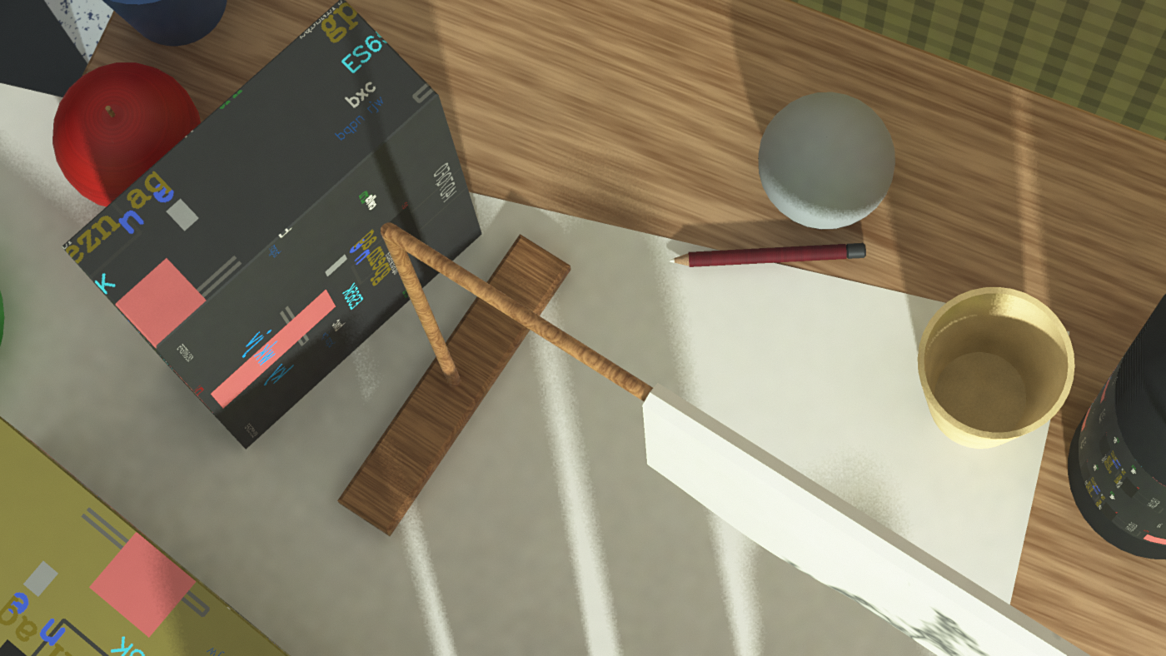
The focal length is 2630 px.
Distance of the surface at <350, 337> from the lens?
1) 0.59 meters 2) 1.28 meters
2
Which one is farther, camera-wise: the cup located at <994, 366> or the surface at <206, 185>?
1) the cup located at <994, 366> 2) the surface at <206, 185>
1
Estimate the distance between the camera and the ball located at <826, 160>.
1) 0.89 meters 2) 0.63 meters 3) 1.25 meters
3
